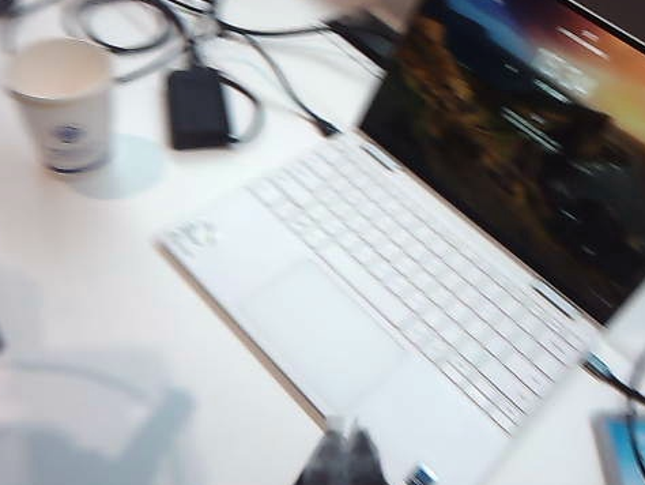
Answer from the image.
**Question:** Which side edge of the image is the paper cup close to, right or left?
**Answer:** Left

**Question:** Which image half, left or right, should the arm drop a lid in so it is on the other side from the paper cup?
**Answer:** Right

